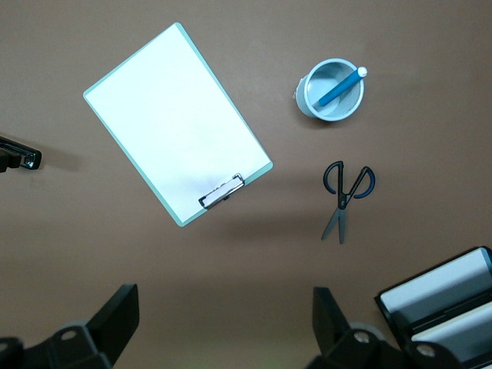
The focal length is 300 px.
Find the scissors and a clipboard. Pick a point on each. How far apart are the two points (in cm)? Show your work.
Scissors: at (341, 194), depth ≈ 57.0 cm
Clipboard: at (174, 120), depth ≈ 54.9 cm
Gap in the image plane ≈ 34.4 cm
Depth gap = 57.0 − 54.9 = 2.1 cm
Distance = √(gap in the image plane² + depth gap²) = √(34.4² + 2.1²) = 34.5 cm
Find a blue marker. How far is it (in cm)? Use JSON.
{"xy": [338, 88], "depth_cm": 46.0}
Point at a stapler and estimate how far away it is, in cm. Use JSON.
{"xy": [19, 153], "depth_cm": 55.1}
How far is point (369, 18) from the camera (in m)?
0.512
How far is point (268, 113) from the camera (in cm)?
54.5
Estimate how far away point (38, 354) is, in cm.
10.2
